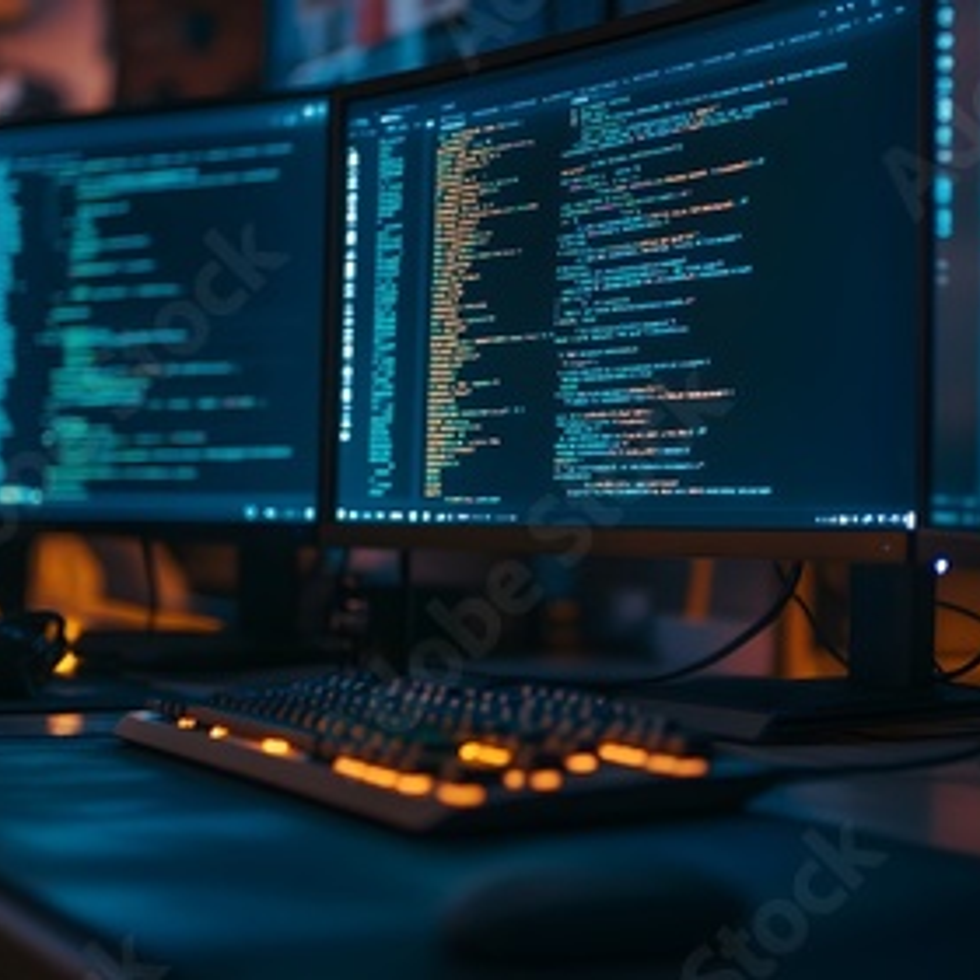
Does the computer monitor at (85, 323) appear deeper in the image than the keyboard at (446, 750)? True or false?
true

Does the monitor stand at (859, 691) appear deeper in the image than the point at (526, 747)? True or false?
true

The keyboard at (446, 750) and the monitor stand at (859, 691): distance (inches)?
approximately 17.6 in

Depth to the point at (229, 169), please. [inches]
approximately 83.9 in

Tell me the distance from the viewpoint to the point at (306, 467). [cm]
approximately 207.0 cm

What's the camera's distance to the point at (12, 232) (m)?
approximately 2.224 m

